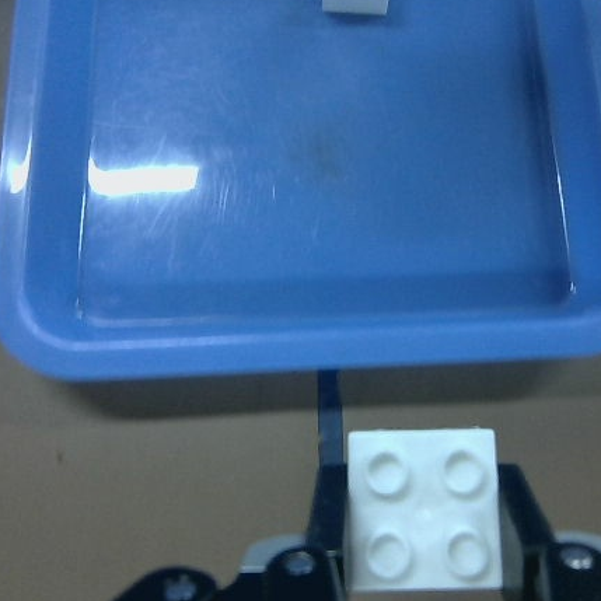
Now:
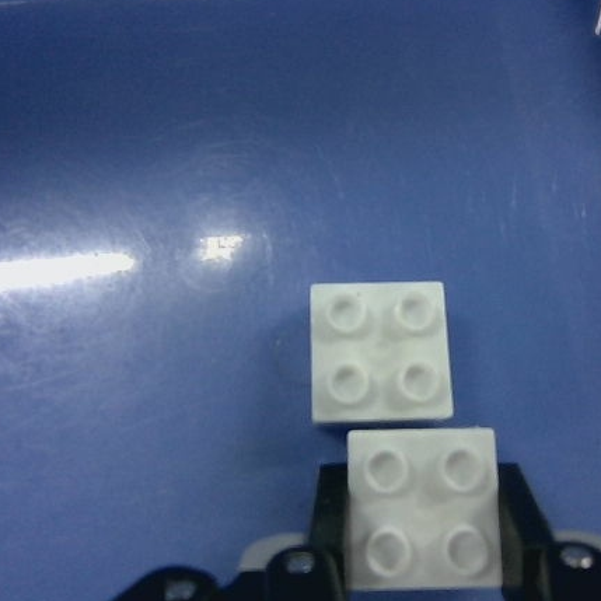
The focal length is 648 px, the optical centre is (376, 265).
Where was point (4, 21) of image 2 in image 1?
out of view
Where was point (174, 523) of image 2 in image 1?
[249, 36]
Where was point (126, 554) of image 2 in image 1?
[226, 46]
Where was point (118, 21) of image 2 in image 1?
out of view
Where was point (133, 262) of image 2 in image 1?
out of view
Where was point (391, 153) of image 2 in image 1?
out of view
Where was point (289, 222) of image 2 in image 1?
out of view
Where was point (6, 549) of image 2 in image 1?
[168, 39]
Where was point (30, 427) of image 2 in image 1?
out of view
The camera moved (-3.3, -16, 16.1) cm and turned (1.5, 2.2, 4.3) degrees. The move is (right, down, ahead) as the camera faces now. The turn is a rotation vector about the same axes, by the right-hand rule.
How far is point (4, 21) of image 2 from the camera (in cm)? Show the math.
Match in image 1: out of view, so can't triangulate
Depth by eye ≈ 19.2 cm
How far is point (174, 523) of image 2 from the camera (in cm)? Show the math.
Match in image 1: (249, 36)
Lens distortion: small
Corrected for the turn = (249, 36) rotated by (-1.5, -2.2, -4.3) degrees = (208, 64)
Parallax in y = 64 - 523 = -459 px
Pixels from centre = 64 - 265 = -201 px
Depth = (focal length × move down - pixels from centre × move ahead) / parallax = (648 × (-16) - (-201) × 16.1) / (-459) = (-10368 - (-3236.1)) / (-459) = -7131.9 / (-459) = 15.5 cm
